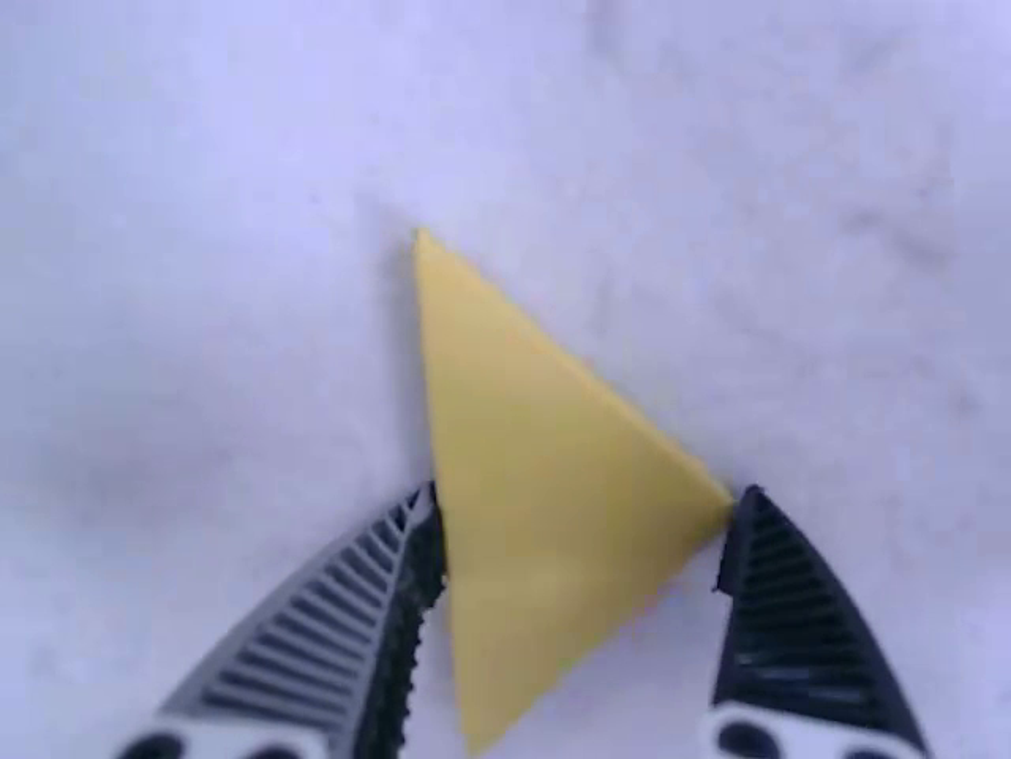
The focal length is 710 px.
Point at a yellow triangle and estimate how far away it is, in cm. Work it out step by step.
Pixel: (574, 506)
Edge pixels: (440, 492), (702, 466)
Size in the image = √((702 − 440)² + (492 − 466)²) = 263 px
Real size ≈ 4.3 cm
Depth = focal length × real size / size in the image = 710 × 4.3 / 263 = 11.6 cm
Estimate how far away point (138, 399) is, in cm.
12.0
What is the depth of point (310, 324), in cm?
11.5
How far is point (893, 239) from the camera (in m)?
0.11
